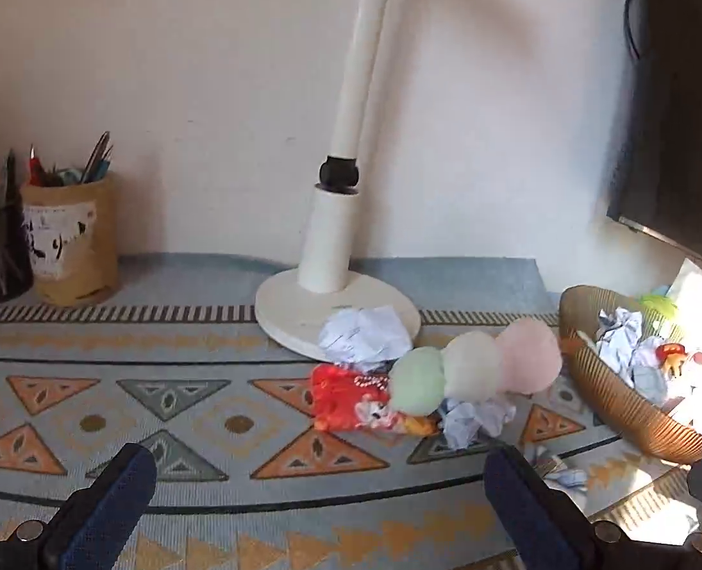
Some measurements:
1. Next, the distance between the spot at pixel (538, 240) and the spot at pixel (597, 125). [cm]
20.8 cm
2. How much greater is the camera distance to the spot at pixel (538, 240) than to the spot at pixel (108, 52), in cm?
24.3 cm
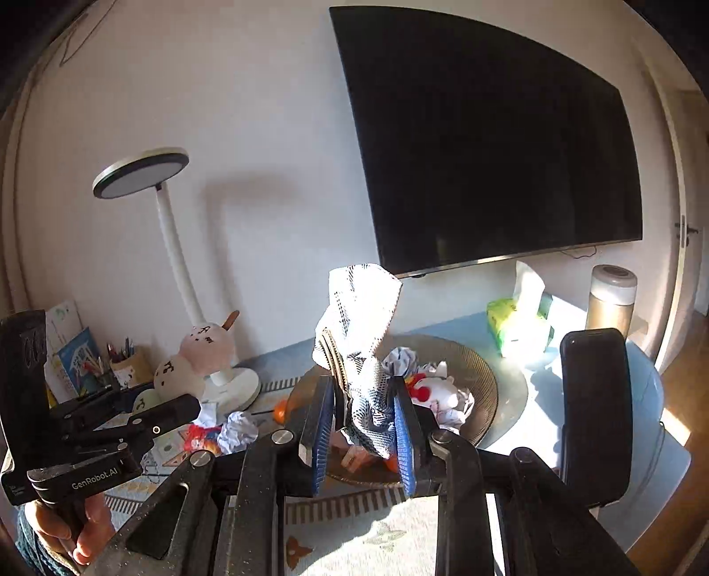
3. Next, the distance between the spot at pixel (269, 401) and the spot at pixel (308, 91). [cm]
59.6 cm
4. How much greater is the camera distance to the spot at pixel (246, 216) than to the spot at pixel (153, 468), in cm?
16.1 cm
